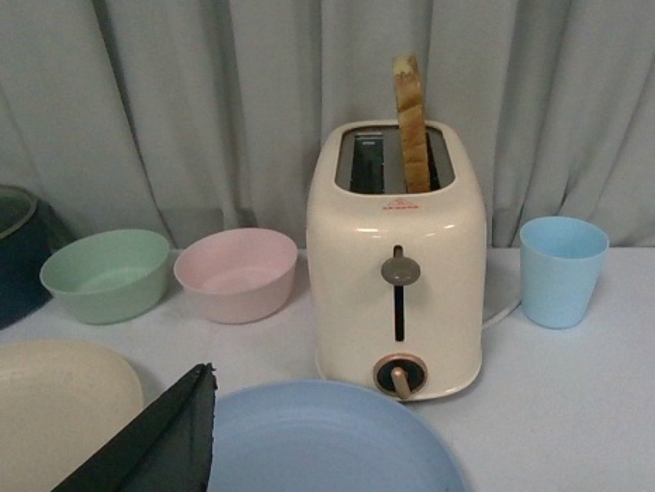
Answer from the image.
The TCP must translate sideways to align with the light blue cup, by 15.6 centimetres to the right.
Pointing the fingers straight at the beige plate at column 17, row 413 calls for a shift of 28.6 centimetres to the left and 26.1 centimetres down.
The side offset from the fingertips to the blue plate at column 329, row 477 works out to 4.0 centimetres to the left.
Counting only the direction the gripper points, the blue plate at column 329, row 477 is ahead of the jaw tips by 16.9 centimetres.
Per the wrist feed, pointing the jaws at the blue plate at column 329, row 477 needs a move down.
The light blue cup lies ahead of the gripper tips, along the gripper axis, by 32.2 centimetres.
